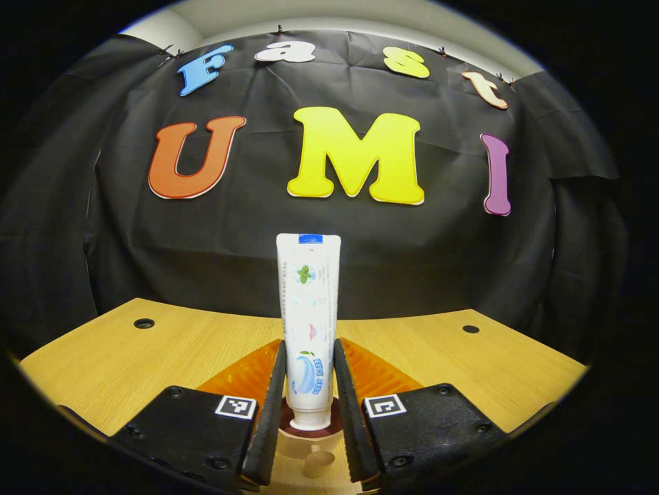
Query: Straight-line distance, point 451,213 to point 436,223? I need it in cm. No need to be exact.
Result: 6
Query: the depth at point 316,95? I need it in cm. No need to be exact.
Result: 50
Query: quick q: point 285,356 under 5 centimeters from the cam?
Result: No
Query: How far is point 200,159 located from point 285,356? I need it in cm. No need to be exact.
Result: 59
